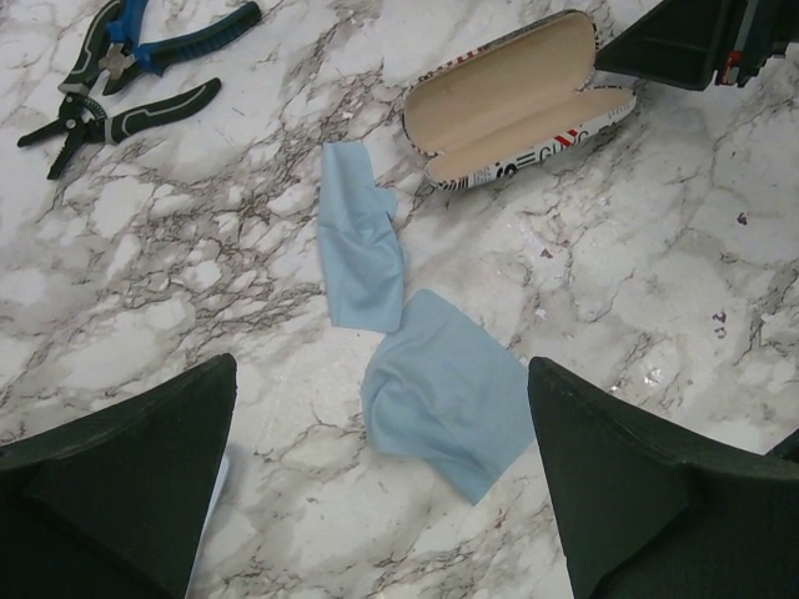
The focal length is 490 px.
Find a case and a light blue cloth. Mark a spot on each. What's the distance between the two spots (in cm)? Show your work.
Case: pixel (512, 102), depth ≈ 37.5 cm
Light blue cloth: pixel (445, 389), depth ≈ 36.2 cm
Difference across the image ≈ 22.5 cm
Depth difference = 37.5 - 36.2 = 1.3 cm
Total distance = sqrt(difference across the image^2 + depth difference^2) = sqrt(22.5^2 + 1.3^2) = 22.5 cm
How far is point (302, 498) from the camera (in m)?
0.360
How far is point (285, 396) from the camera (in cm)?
37.2
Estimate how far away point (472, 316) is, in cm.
37.3
